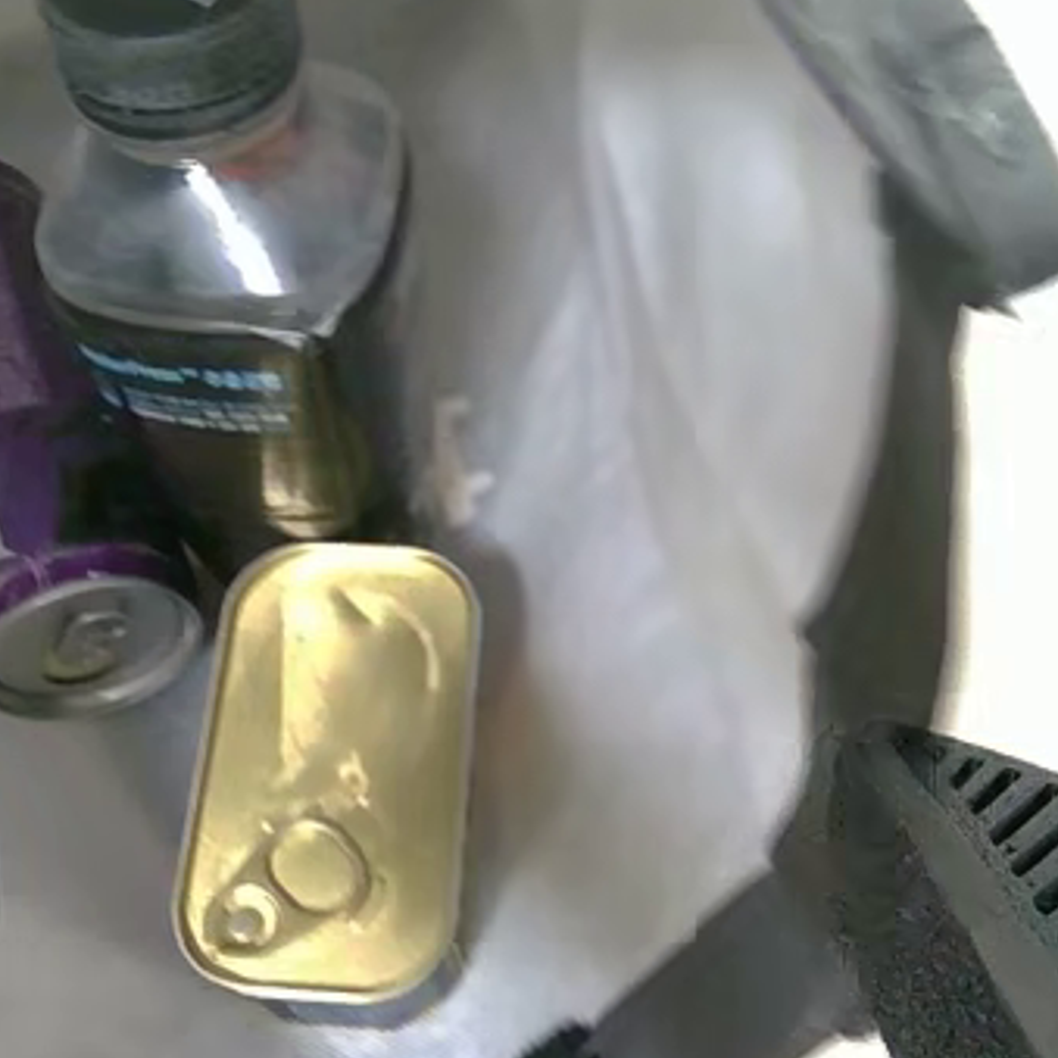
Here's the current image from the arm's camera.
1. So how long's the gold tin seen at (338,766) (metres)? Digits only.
0.096
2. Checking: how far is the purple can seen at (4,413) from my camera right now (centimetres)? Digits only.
27.7
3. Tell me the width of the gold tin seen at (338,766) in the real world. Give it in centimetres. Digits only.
5.5
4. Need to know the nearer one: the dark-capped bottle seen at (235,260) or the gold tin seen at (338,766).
dark-capped bottle
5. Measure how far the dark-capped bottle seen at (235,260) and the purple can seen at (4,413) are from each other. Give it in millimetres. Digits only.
106
